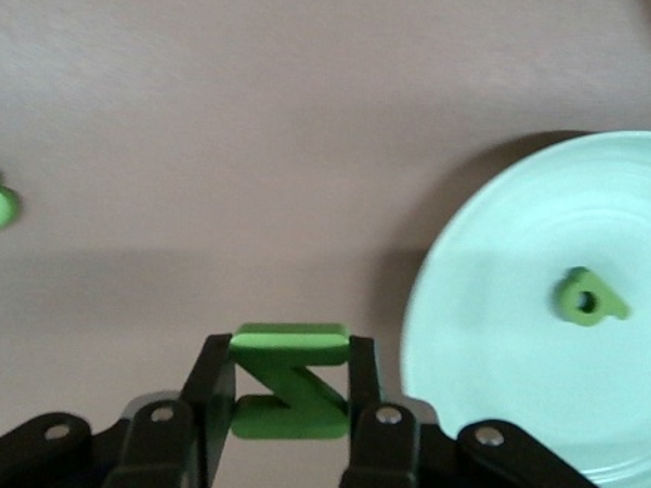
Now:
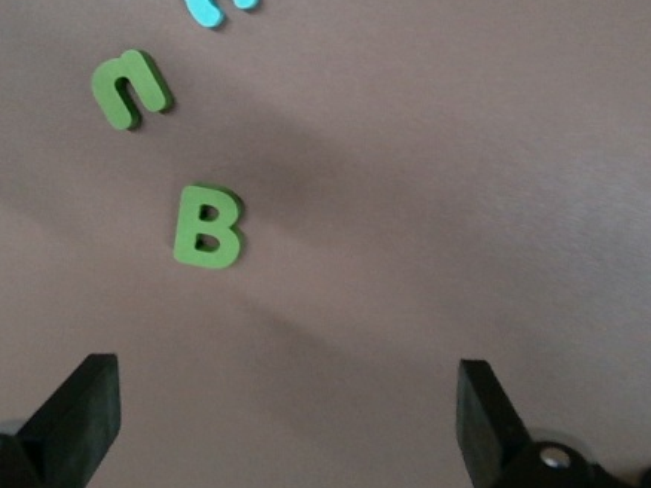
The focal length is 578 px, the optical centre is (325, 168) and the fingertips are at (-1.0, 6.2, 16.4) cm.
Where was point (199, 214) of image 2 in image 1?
out of view
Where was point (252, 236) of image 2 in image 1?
[17, 187]
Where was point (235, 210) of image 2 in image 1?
out of view
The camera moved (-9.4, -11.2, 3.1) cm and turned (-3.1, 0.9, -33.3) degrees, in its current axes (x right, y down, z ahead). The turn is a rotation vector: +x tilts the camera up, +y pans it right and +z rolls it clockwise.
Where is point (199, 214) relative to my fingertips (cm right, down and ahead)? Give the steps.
Match in image 1: out of view, so can't triangulate
Depth ≈ 21.9 cm
Right of the camera = (x − centre x) × depth / focal length = (199 − 325) × 21.9 / 578 = -4.8 cm
Down from the camera = (y − centre y) × depth / focal length = (214 − 168) × 21.9 / 578 = 1.7 cm
From the fingertips = (right, down, depth) − fingertips = (-4.8, 1.7, 21.9) − (-1.0, 6.2, 16.4) = (-3.8, -4.5, 5.5) cm
Between the fingers? no
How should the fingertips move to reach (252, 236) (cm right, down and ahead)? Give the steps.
Match in image 1: (17, 187)
Lens distortion: small
With the camera's turn undone = (17, 187) rotated by (3.1, -0.9, 33.3) degrees = (53, -20)
Shift in y = -20 − 236 = -256 px
Pixels from centre = -20 − 168 = -188 px
Depth = (focal length × move down − pixels from centre × move ahead) / shift = (578 × (-11.2) − (-188) × 3.1) / (-256) = (-6473.6 − (-582.8)) / (-256) = -5890.8 / (-256) = 23.0 cm
Right of the camera = (x − centre x) × depth / focal length = (252 − 325) × 23.0 / 578 = -2.9 cm
Down from the camera = (y − centre y) × depth / focal length = (236 − 168) × 23.0 / 578 = 2.7 cm
From the fingertips = (right, down, depth) − fingertips = (-2.9, 2.7, 23.0) − (-1.0, 6.2, 16.4) = (-1.9, -3.5, 6.6) cm
Between the fingers? no
